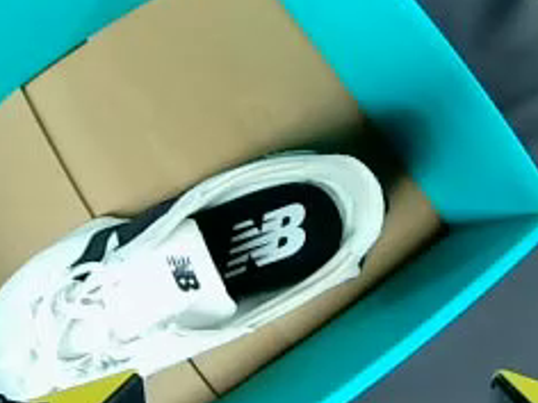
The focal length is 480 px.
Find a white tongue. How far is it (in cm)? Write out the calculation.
Pixel: (172, 281)
Edges: (143, 248), (180, 324)
Size in pixels = √((180 − 143)² + (324 − 248)²) = 85 px
True size ≈ 4.3 cm
Depth = focal length × true size / size in pixels = 480 × 4.3 / 85 = 24.3 cm
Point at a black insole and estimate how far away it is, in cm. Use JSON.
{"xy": [272, 235], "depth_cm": 29.1}
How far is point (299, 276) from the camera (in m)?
0.290
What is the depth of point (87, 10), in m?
0.297
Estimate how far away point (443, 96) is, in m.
0.252
